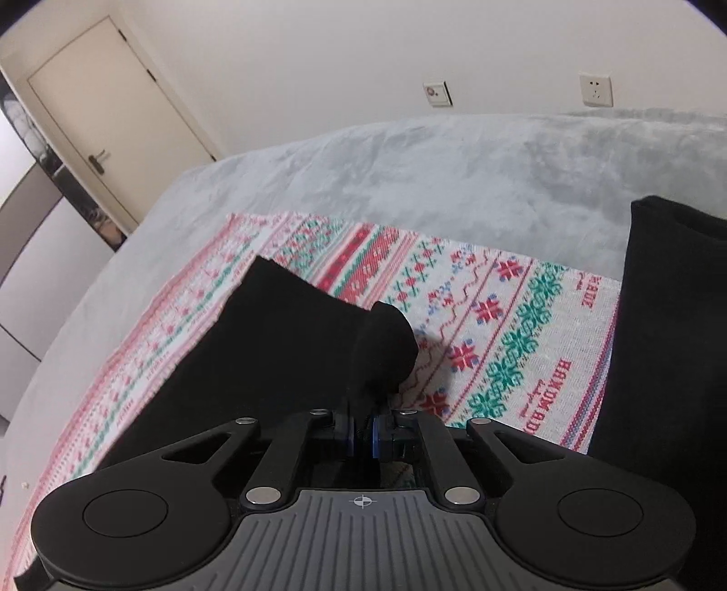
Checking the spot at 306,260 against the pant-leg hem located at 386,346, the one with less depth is the pant-leg hem located at 386,346.
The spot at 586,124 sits 20cm from the camera.
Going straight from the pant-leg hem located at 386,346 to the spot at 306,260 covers 15cm.
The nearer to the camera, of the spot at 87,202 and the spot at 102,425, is the spot at 102,425.
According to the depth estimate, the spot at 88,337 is 55cm from the camera.
